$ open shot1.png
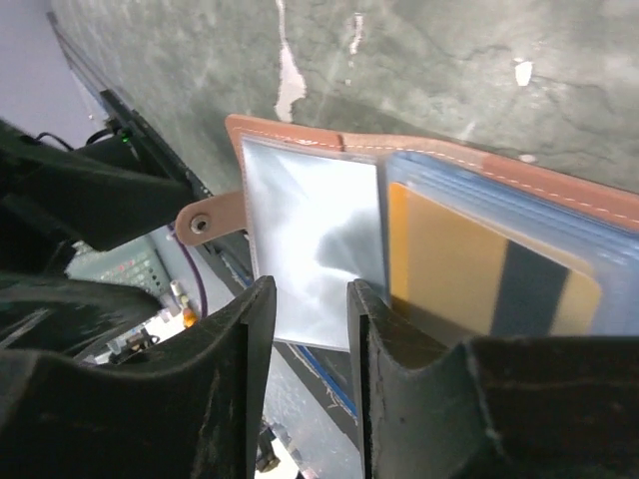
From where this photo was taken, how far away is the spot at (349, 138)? ~12.2 centimeters
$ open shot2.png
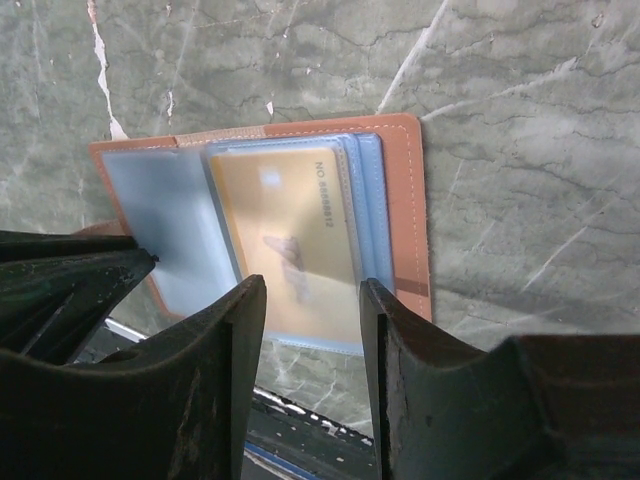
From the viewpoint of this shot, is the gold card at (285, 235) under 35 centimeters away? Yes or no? yes
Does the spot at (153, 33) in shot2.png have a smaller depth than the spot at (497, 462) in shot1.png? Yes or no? no
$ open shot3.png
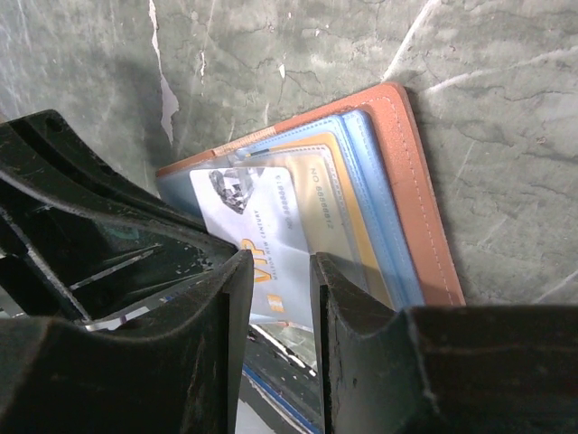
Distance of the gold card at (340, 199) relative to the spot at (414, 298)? ~4.6 centimeters
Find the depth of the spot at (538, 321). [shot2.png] ~14.4 centimeters
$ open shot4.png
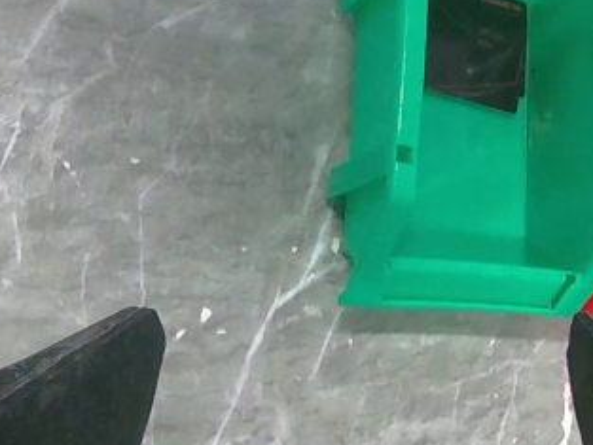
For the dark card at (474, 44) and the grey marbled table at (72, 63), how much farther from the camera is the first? ~5.1 centimeters
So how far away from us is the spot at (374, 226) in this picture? ~30.4 centimeters
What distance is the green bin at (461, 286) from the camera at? ~32.0 centimeters
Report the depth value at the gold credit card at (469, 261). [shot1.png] ~9.1 centimeters
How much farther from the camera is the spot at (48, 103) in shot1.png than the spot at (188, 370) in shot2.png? 48.6 centimeters
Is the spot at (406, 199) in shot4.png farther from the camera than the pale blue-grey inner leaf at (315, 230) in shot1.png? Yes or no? yes
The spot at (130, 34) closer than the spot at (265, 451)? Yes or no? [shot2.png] yes
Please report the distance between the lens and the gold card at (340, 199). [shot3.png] ~12.8 centimeters
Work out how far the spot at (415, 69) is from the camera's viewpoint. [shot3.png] ~10.0 centimeters
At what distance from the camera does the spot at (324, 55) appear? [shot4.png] ~35.6 centimeters
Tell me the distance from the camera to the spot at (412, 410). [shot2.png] ~7.1 centimeters
